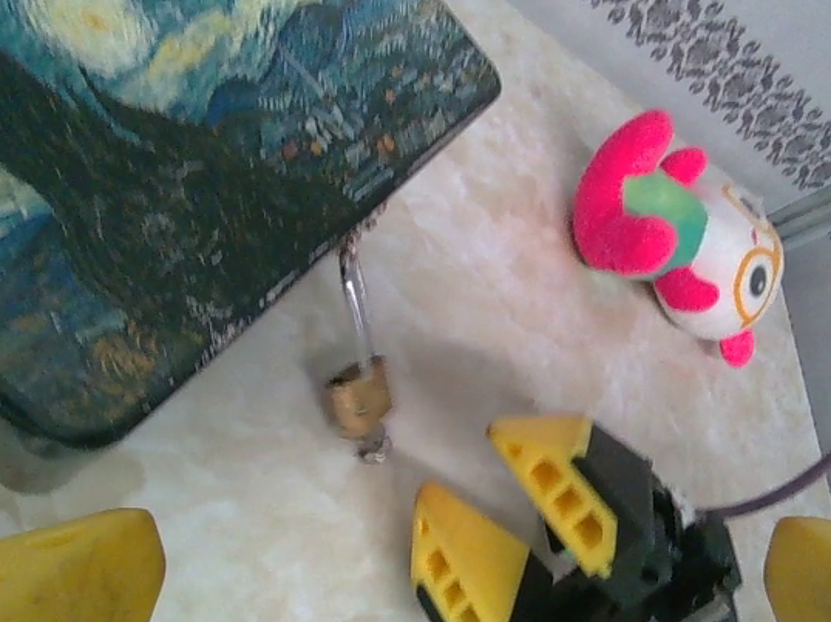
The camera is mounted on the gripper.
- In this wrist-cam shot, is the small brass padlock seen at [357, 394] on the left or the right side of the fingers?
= left
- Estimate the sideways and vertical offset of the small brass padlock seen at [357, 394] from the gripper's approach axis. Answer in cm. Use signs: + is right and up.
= [-4.5, -6.7]
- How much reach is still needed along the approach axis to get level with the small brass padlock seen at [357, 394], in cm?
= 14.7
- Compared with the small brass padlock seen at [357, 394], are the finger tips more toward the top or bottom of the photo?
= bottom
